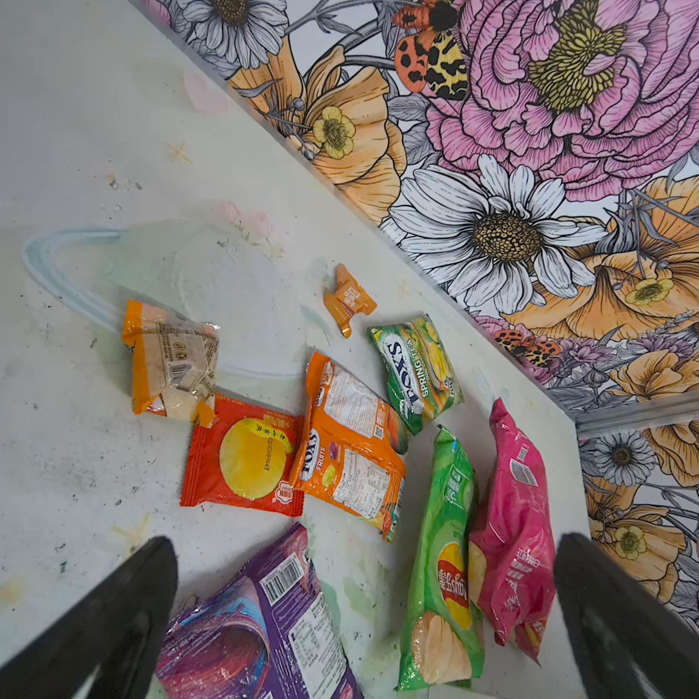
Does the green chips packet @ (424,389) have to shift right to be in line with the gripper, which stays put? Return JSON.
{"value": false}
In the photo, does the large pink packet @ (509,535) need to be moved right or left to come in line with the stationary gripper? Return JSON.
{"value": "left"}
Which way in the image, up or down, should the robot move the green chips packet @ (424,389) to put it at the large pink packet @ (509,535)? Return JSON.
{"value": "down"}
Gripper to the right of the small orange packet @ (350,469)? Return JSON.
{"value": true}
